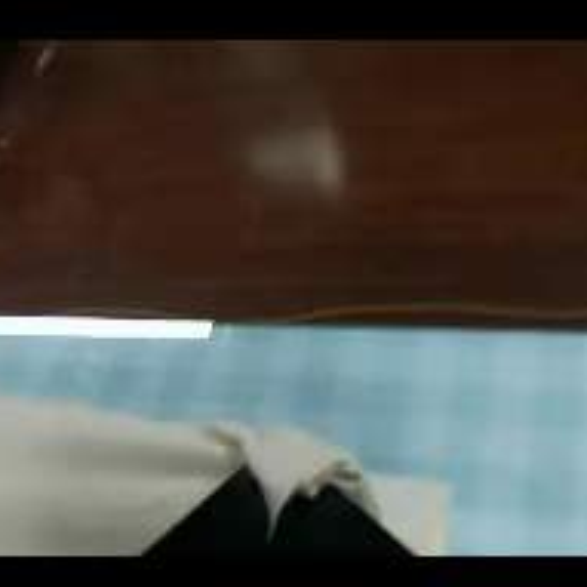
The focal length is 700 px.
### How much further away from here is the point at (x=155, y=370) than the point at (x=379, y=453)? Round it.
12 centimeters

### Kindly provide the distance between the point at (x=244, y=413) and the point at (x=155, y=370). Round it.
13 centimeters

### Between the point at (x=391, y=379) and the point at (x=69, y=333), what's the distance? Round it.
40 centimeters

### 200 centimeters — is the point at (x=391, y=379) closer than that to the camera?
yes

